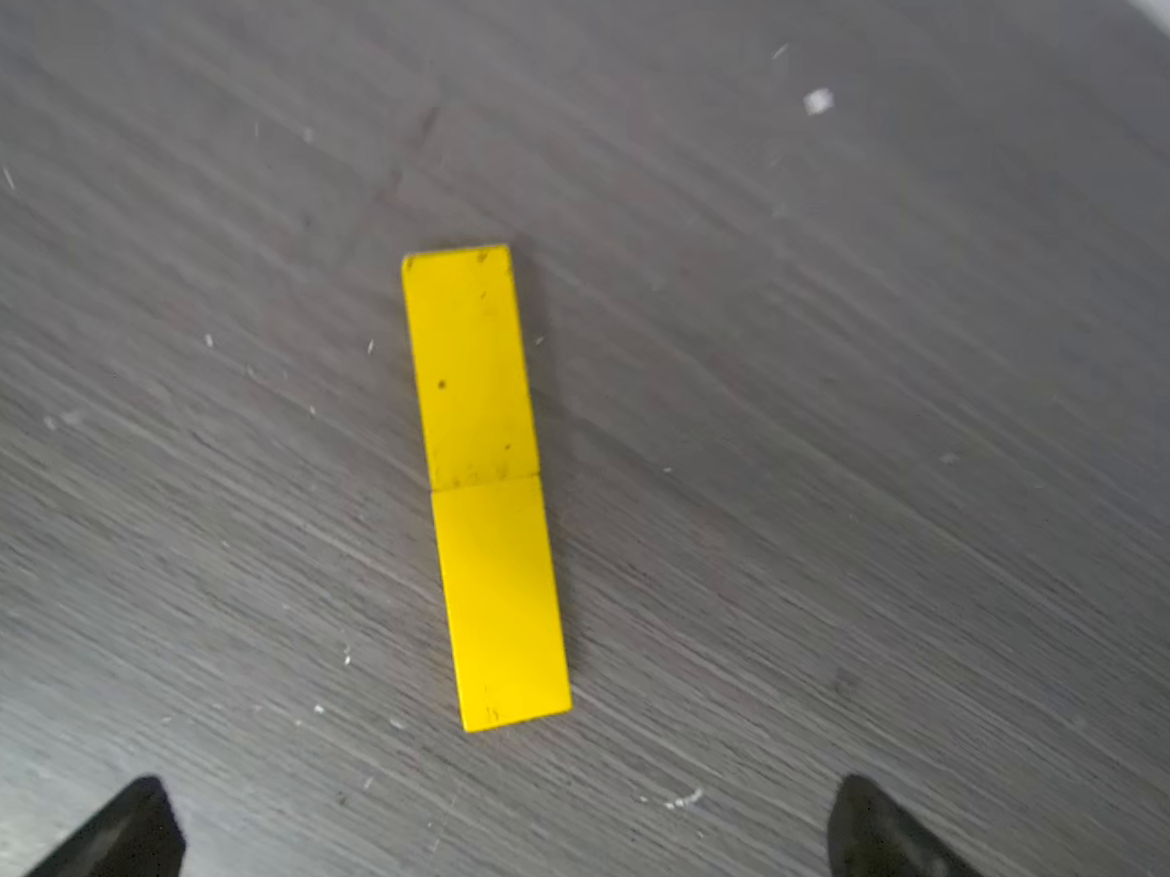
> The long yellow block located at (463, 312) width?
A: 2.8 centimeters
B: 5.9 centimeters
A
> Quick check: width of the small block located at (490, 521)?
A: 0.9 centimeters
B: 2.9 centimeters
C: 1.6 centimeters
B
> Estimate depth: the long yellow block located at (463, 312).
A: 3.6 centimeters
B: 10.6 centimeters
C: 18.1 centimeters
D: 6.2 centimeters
C
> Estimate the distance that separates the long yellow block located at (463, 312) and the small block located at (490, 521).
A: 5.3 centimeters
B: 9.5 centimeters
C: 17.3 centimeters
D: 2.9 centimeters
A
